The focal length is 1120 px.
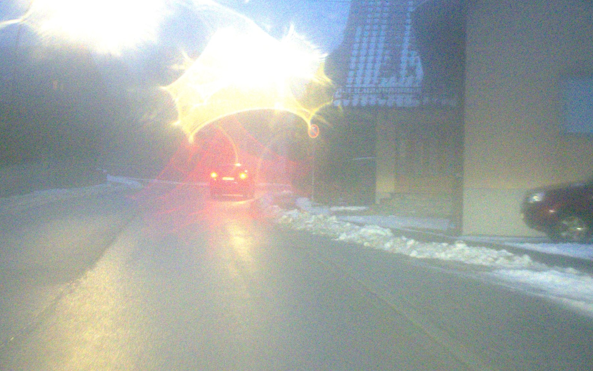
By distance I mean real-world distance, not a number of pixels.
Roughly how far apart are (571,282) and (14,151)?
83.0 feet

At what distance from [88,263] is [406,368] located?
9629mm

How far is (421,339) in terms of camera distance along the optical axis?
10115mm

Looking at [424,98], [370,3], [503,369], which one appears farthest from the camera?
[370,3]

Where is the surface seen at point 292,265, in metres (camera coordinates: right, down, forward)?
(-0.06, 1.25, 17.65)

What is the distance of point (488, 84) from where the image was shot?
23198 mm

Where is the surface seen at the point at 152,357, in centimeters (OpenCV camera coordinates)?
(-115, 136, 895)

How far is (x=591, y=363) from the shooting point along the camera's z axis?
8.84 meters

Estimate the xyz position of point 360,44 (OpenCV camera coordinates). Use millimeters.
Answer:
(1873, -4078, 32715)

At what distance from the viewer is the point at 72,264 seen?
56.8 feet

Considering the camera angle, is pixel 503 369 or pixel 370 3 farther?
pixel 370 3

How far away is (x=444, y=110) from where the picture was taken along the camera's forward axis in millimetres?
31864

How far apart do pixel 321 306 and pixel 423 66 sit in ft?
65.1

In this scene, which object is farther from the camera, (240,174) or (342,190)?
(240,174)

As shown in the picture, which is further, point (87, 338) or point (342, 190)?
point (342, 190)

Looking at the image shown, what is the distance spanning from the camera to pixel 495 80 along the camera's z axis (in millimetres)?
23182

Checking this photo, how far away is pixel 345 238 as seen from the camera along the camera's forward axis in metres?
23.2

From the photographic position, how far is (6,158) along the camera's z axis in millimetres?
36001

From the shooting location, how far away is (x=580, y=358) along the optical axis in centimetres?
910

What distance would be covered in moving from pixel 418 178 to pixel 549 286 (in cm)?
1739

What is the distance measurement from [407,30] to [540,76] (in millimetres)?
10437

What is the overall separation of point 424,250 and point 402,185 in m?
12.7

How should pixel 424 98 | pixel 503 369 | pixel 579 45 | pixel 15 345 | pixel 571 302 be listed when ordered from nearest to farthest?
pixel 503 369 < pixel 15 345 < pixel 571 302 < pixel 579 45 < pixel 424 98
